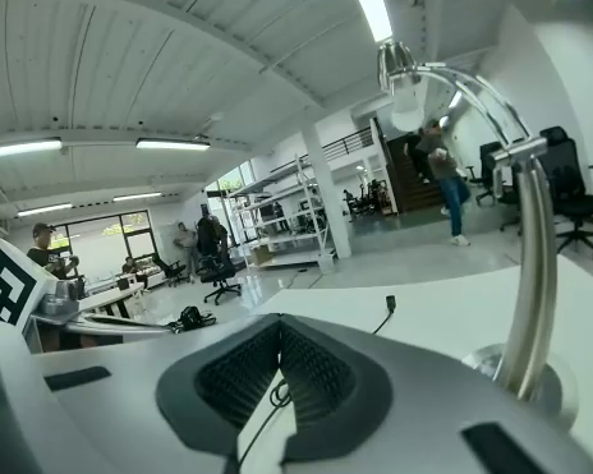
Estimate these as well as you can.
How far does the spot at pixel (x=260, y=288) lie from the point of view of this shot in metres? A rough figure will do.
Around 3.1 metres
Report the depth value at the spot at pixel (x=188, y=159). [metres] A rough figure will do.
Around 3.6 metres
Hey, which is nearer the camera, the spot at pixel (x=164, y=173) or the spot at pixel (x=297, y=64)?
The spot at pixel (x=297, y=64)
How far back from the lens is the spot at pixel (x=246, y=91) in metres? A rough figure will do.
Around 2.2 metres
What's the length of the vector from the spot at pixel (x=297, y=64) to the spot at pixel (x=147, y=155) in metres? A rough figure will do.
Around 3.0 metres
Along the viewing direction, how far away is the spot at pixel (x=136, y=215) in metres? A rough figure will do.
Around 4.3 metres
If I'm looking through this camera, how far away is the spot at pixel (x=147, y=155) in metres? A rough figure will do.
Around 2.8 metres
